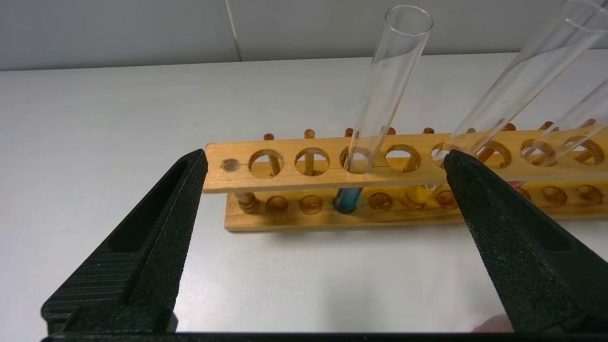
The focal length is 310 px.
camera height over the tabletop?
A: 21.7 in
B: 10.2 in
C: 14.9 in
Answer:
B: 10.2 in
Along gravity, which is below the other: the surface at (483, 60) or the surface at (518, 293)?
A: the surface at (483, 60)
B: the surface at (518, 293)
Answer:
A: the surface at (483, 60)
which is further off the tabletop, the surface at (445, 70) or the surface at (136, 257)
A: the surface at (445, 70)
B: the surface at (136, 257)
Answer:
B: the surface at (136, 257)
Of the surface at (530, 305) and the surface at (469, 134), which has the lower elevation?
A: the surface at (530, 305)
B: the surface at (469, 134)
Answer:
B: the surface at (469, 134)
